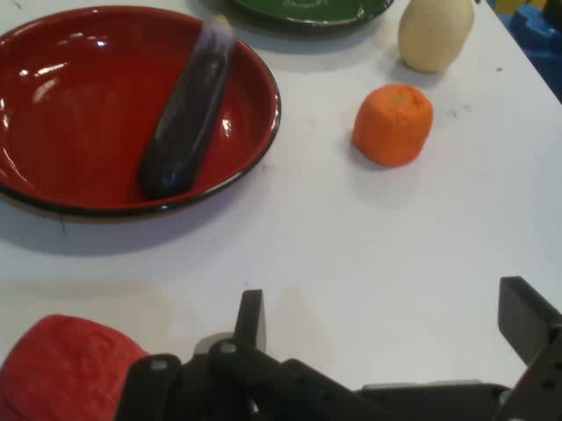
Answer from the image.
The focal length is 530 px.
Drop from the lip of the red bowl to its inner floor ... 34 millimeters
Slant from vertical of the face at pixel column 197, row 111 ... 75 degrees
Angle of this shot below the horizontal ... 50 degrees
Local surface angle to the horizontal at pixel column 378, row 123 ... 75 degrees
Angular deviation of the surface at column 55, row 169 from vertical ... 89 degrees
